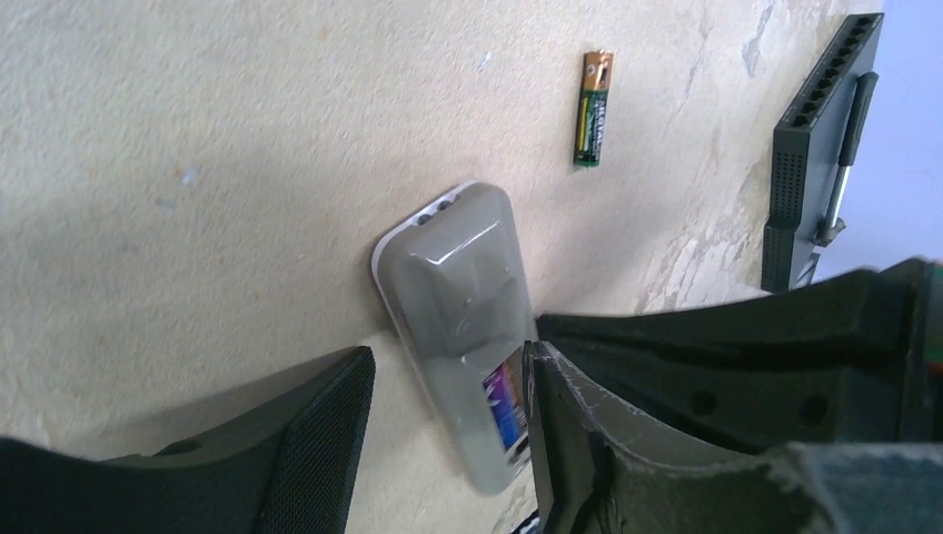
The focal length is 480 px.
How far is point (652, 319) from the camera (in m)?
0.170
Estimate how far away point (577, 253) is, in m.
0.221
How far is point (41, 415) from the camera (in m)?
0.095
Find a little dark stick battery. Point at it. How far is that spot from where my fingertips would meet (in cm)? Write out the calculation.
Where the fingertips would meet: pixel (453, 349), depth: about 14.8 cm
Little dark stick battery: pixel (597, 60), depth: about 17.6 cm
Forward = object depth - fingertip depth = 17.6 - 14.8 = 2.8 cm
Right of the fingertips: about 5.2 cm
Down from the fingertips: about -10.2 cm
Straight-line distance = sqrt(forward^2 + right^2 + down^2) = sqrt(2.8^2 + 5.2^2 + (-10.2)^2) = 11.8 cm
